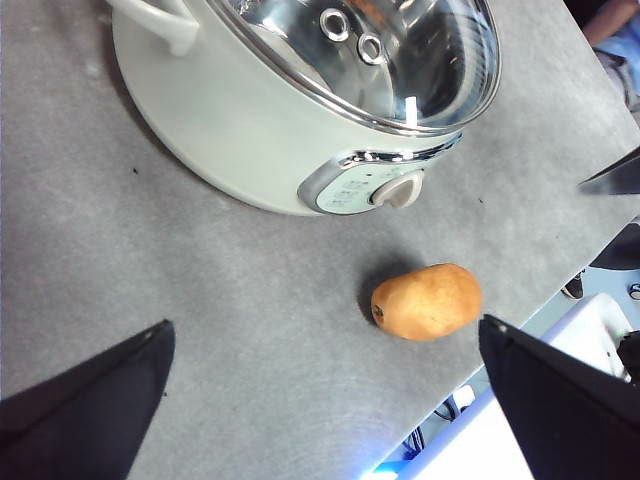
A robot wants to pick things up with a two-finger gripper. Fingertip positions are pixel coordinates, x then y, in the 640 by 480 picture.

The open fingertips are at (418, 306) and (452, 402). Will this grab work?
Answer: No

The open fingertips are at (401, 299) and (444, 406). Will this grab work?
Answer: No

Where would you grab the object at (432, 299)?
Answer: [[408, 260], [441, 351]]

